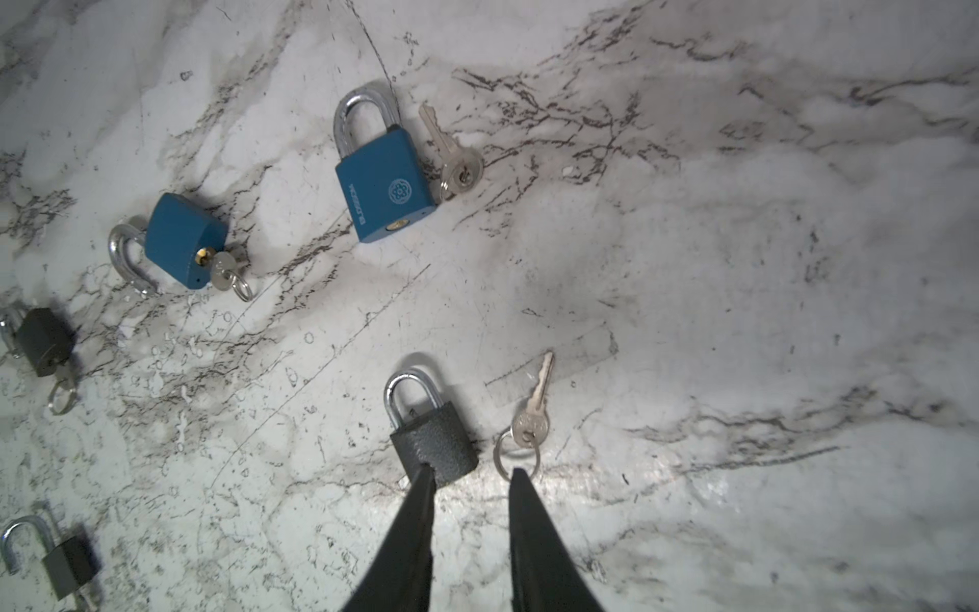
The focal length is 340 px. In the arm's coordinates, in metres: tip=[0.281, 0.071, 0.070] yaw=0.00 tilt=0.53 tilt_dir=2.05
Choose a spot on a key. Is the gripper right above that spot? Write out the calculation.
Key: at (532, 424)
Spot straight below the gripper: (506, 414)
Gap right in the image ~ 0.012 m
Gap up in the image ~ -0.003 m
Image right, in the arm's axes = (cos(yaw), sin(yaw)) = (cos(0.00), sin(0.00)) = (1.000, 0.000)
Image up, in the arm's axes = (-sin(yaw), cos(yaw)) = (0.000, 1.000)
Move = gap right * image right + gap up * image up = 0.012 * (1.000, 0.000) + (-0.003) * (0.000, 1.000) = (0.012, -0.003) m
New position = tip + move = (0.281, 0.071) + (0.012, -0.003) = (0.293, 0.068) m
Length of the move = sqrt(0.012**2 + (-0.003)**2) = 0.012 m
Lined up (within 0.02 m)? 0.012 < 0.02, so yes
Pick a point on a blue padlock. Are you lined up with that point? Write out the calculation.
Blue padlock: at (379, 173)
Spot straight below the gripper: (506, 414)
Gap right in the image ~ -0.051 m
Gap up in the image ~ 0.099 m
Image right, in the arm's axes = (cos(yaw), sin(yaw)) = (cos(0.00), sin(0.00)) = (1.000, 0.000)
Image up, in the arm's axes = (-sin(yaw), cos(yaw)) = (0.000, 1.000)
Move = gap right * image right + gap up * image up = -0.051 * (1.000, 0.000) + 0.099 * (0.000, 1.000) = (-0.051, 0.099) m
New position = tip + move = (0.281, 0.071) + (-0.051, 0.099) = (0.230, 0.170) m
Length of the move = sqrt((-0.051)**2 + 0.099**2) = 0.111 m
Lined up (within 0.02 m)? 0.111 >= 0.02, so no
